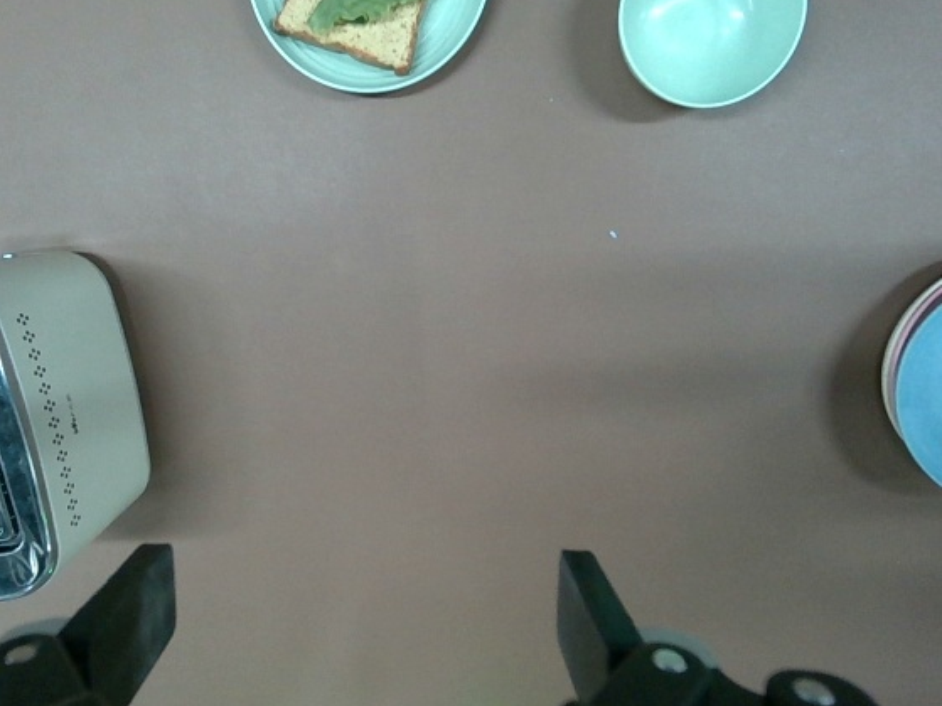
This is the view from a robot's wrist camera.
Q1. camera to the toaster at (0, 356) distance pls
[1] 110.3 centimetres
[2] 44.1 centimetres
[3] 69.8 centimetres
[4] 174.3 centimetres
A1. [2] 44.1 centimetres

Q2. How far left or right should I steer the arm to line up with the toaster?
[1] 26.8 centimetres to the right
[2] 26.8 centimetres to the left
A2. [2] 26.8 centimetres to the left

